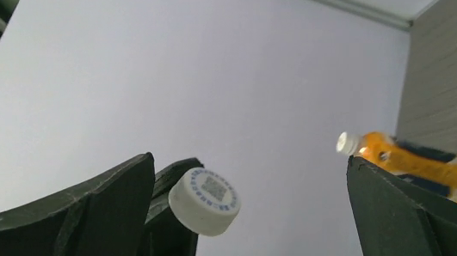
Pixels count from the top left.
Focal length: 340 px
**Which direction, left or right from the camera's perspective, does the orange bottle @ (434, 168) travel if someone pushes it directly toward the cream cap @ (348, 143)?**
left

**Is it true that the cream cap @ (348, 143) is anywhere but the right half of the image?**
no

